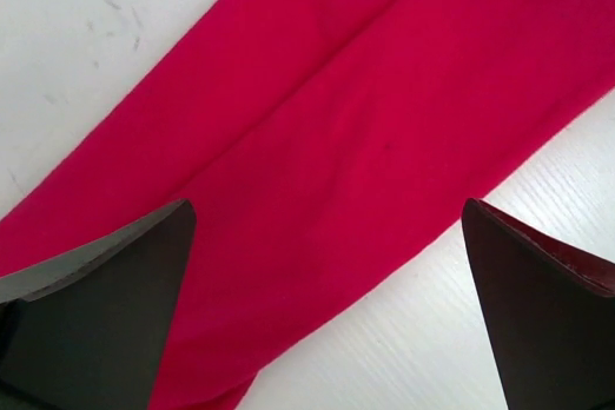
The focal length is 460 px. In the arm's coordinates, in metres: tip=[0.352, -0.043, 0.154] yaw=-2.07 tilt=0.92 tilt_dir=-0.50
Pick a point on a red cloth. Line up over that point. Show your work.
Red cloth: pixel (411, 44)
Spot straight below the gripper: (329, 193)
Error right in the image ≈ 0.050 m
Error up in the image ≈ 0.091 m
Image right, in the arm's axes = (cos(yaw), sin(yaw)) = (cos(-2.07), sin(-2.07)) = (-0.479, -0.878)
Image up, in the arm's axes = (-sin(yaw), cos(yaw)) = (0.878, -0.479)
Move = error right × image right + error up × image up = 0.050 × (-0.479, -0.878) + 0.091 × (0.878, -0.479) = (0.056, -0.087) m
New position = tip + move = (0.352, -0.043) + (0.056, -0.087) = (0.408, -0.130) m
Distance to move = √(0.056² + (-0.087)²) = 0.103 m
Lined up to begin with (within 0.02 m)? 0.103 ≥ 0.02, so no
